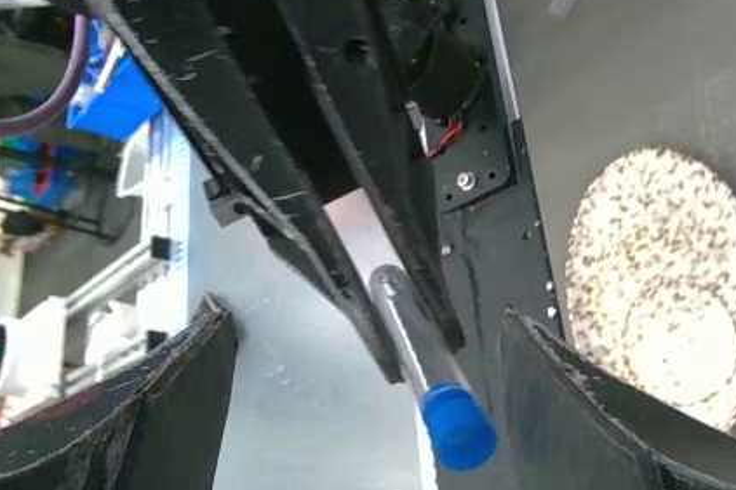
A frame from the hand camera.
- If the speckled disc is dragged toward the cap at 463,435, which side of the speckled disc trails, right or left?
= right
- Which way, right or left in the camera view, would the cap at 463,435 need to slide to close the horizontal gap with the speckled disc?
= right
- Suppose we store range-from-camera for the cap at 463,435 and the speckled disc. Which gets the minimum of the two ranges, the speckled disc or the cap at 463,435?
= the cap
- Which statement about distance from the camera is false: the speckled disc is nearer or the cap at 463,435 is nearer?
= the speckled disc is nearer
